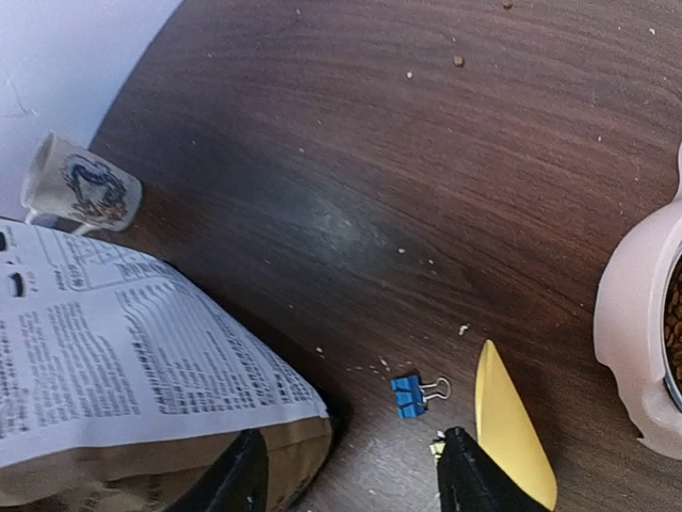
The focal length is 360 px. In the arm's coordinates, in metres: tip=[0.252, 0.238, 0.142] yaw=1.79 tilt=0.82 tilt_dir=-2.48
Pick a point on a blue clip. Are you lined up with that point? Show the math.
Blue clip: pixel (410, 399)
Where the gripper would land if it went straight down: (442, 399)
Offset right in the image ≈ -0.019 m
Offset up in the image ≈ 0.000 m
Image right, in the arm's axes = (cos(yaw), sin(yaw)) = (cos(1.79), sin(1.79)) = (-0.217, 0.976)
Image up, in the arm's axes = (-sin(yaw), cos(yaw)) = (-0.976, -0.217)
Move = offset right · image right + offset up · image up = -0.019 · (-0.217, 0.976) + 0.000 · (-0.976, -0.217) = (0.004, -0.019) m
New position = tip + move = (0.252, 0.238) + (0.004, -0.019) = (0.256, 0.219) m
Length of the move = √(0.004² + (-0.019)²) = 0.019 m
Lined up (within 0.02 m)? 0.019 < 0.02, so yes
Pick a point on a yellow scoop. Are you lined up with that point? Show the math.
Yellow scoop: pixel (507, 437)
Where the gripper would land if it went straight down: (442, 399)
Offset right in the image ≈ 0.041 m
Offset up in the image ≈ -0.014 m
Image right, in the arm's axes = (cos(yaw), sin(yaw)) = (cos(1.79), sin(1.79)) = (-0.217, 0.976)
Image up, in the arm's axes = (-sin(yaw), cos(yaw)) = (-0.976, -0.217)
Move = offset right · image right + offset up · image up = 0.041 · (-0.217, 0.976) + (-0.014) · (-0.976, -0.217) = (0.005, 0.043) m
New position = tip + move = (0.252, 0.238) + (0.005, 0.043) = (0.257, 0.281) m
Length of the move = √(0.005² + 0.043²) = 0.043 m
Lined up (within 0.02 m)? 0.043 ≥ 0.02, so no
